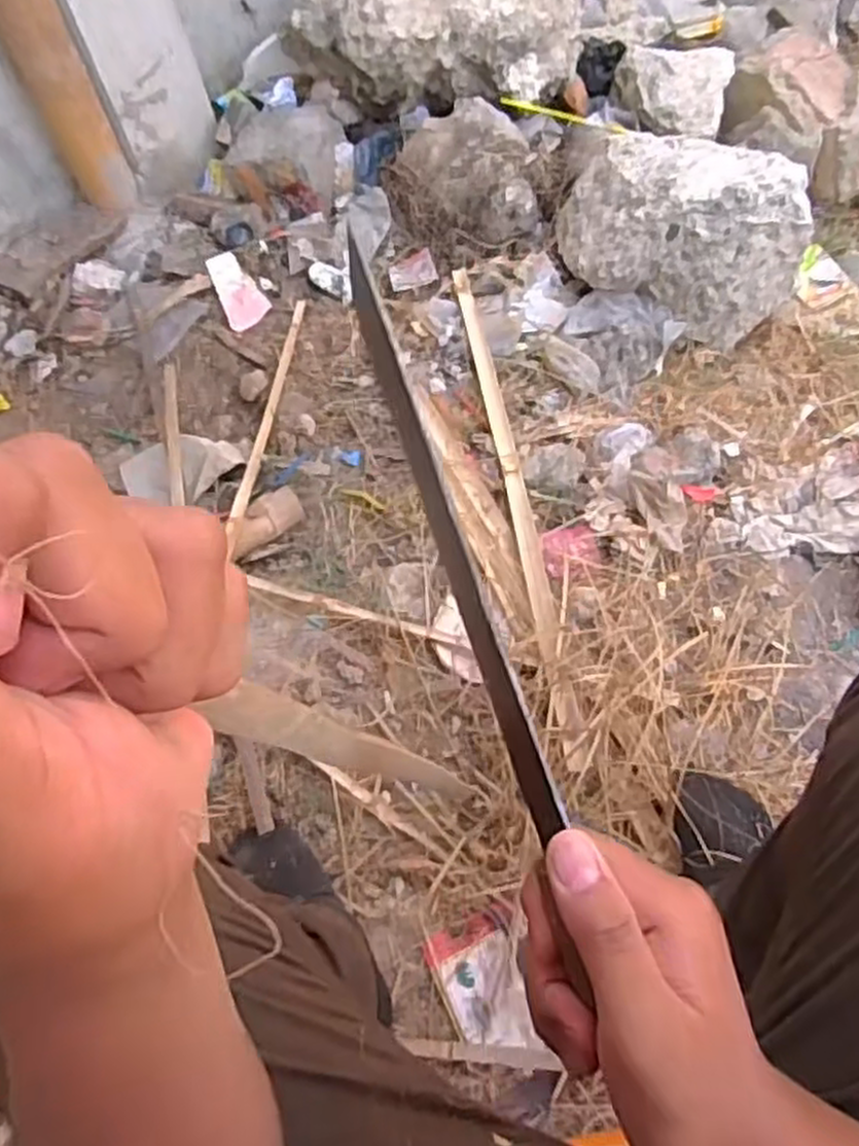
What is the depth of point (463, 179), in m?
1.229
